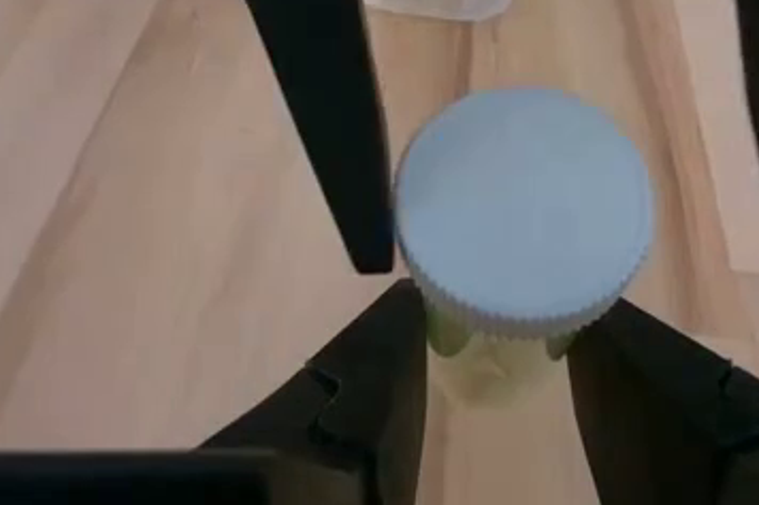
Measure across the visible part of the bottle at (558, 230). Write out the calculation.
Real size ≈ 2.5 cm
Endpoints: (411, 270), (652, 206)
Size in the image = √((652 - 411)² + (270 - 206)²) = 249 px
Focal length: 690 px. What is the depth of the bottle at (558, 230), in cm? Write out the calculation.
Distance = focal length · real size / size in the image = 690 · 2.5 / 249 = 6.9 cm
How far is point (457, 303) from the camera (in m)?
0.065
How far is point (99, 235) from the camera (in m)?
0.226
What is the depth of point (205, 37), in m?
0.287
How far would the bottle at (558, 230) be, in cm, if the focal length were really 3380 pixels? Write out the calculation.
Distance = focal length · real size / size in the image = 3380 · 2.5 / 249 = 33.9 cm
